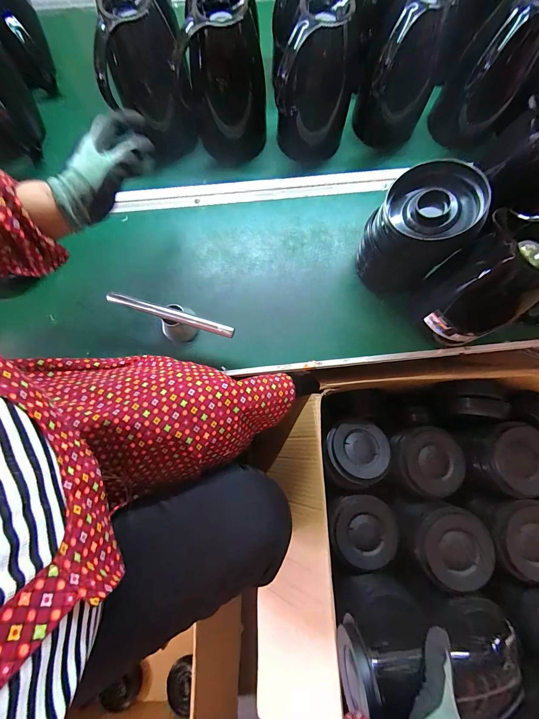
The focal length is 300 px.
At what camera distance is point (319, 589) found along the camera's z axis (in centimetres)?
47.3

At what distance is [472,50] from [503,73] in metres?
0.082

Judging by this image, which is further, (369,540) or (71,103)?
(71,103)

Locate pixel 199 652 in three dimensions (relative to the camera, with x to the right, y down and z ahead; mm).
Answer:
(-252, 1059, 1087)

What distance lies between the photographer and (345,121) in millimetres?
585

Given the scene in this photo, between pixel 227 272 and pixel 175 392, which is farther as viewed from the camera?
pixel 227 272

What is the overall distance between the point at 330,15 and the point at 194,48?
20.5 centimetres

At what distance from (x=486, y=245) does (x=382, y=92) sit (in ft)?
1.290

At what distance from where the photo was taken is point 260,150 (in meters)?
0.624

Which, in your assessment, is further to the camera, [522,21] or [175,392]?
[522,21]

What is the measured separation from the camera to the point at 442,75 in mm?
545

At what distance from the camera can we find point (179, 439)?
0.362 metres

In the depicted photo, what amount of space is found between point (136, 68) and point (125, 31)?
0.172ft

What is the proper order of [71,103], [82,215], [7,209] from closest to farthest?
[7,209] < [82,215] < [71,103]

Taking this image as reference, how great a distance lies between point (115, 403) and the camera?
1.208ft

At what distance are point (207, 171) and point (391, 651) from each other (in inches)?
31.88

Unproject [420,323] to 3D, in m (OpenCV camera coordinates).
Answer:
(0.260, -0.061, 0.516)

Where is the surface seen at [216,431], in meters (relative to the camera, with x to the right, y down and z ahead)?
(-0.066, 0.090, 0.378)

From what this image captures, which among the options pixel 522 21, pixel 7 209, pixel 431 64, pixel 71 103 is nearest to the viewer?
pixel 7 209

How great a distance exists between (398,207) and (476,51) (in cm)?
37.7

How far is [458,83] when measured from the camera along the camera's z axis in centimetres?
55.0

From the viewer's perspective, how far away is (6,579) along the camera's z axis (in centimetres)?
18.9

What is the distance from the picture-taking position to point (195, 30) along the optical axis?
1.359 ft
